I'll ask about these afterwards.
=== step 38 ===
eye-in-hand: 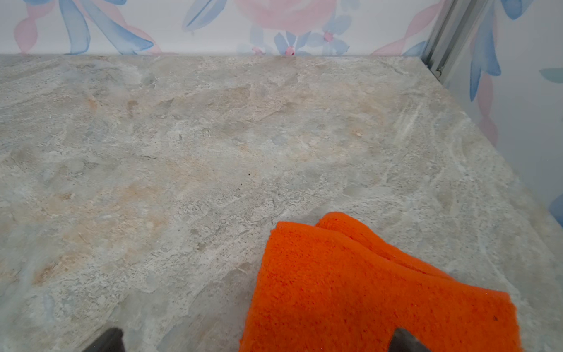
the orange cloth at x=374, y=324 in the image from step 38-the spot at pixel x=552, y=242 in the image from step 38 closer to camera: the orange cloth at x=374, y=324 in the image from step 38
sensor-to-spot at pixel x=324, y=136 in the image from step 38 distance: 29.7 cm
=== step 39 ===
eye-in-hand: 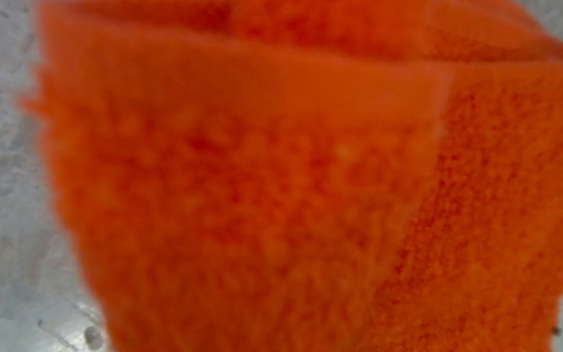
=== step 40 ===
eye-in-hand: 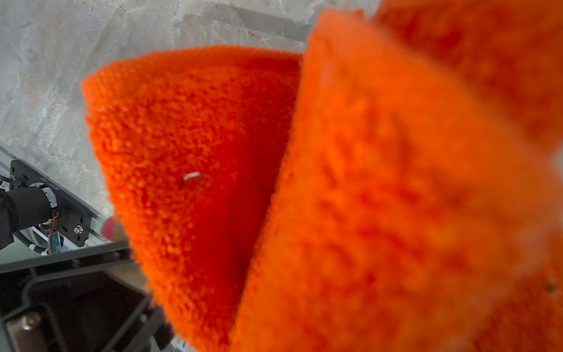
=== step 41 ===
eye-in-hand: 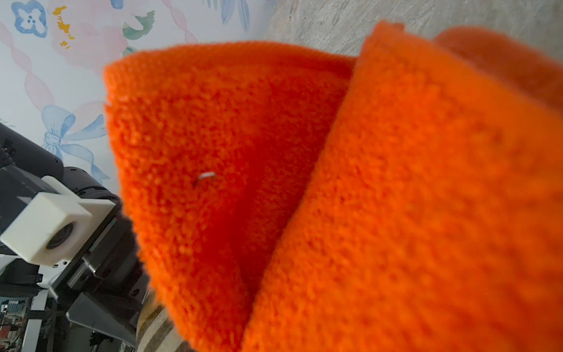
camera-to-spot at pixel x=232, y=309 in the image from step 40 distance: 7.2 cm
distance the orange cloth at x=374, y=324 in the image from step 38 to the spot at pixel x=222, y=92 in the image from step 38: 28.0 cm
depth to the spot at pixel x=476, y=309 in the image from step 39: 10.3 cm
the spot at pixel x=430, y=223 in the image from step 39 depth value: 9.1 cm
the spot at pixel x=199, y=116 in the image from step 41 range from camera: 6.2 cm
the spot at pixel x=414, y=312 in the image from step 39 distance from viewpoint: 9.7 cm
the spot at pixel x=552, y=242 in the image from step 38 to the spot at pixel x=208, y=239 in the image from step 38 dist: 26.9 cm
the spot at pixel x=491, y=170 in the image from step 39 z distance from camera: 9.1 cm
